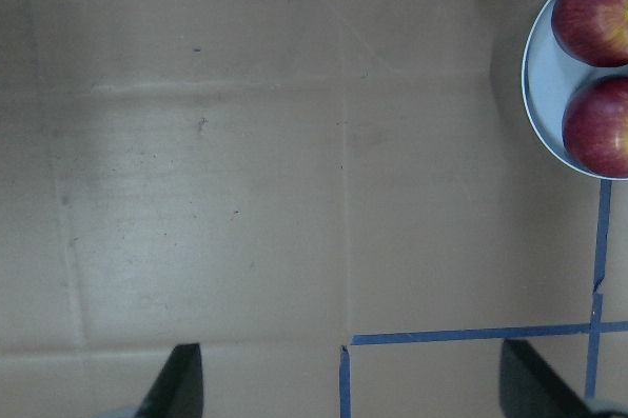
If the robot moves its gripper to the left, does the gripper head away from the apple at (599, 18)? (Y/N)
Y
Without touching the camera, which way should the plate at (552, 76) be moved sideways so that it's centred horizontally in the frame?
left
